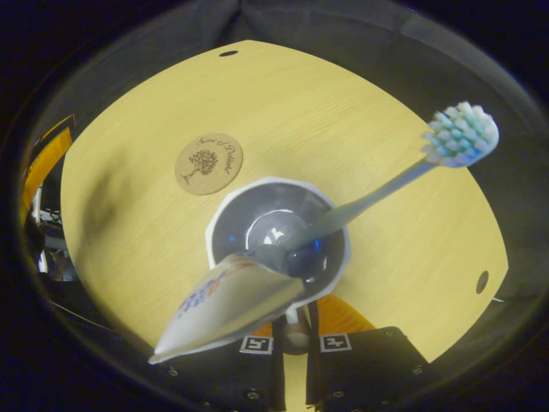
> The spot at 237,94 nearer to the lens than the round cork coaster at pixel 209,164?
no
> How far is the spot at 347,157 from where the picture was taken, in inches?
8.8 inches
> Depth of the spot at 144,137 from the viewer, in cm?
28.2 centimetres
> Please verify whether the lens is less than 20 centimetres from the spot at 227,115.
no
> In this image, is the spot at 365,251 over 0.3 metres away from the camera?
no
